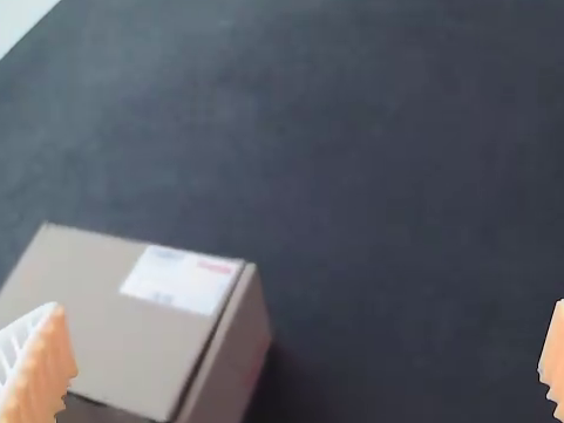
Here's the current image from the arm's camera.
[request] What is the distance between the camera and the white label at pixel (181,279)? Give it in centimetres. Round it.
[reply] 41 centimeters
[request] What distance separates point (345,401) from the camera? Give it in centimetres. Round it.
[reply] 44 centimeters
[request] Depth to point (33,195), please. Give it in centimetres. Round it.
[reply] 64 centimeters
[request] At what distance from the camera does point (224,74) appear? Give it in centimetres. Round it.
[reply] 75 centimeters
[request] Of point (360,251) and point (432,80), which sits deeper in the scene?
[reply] point (432,80)
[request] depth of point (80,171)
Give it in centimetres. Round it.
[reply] 65 centimeters
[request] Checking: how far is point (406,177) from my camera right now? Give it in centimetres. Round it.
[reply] 59 centimeters
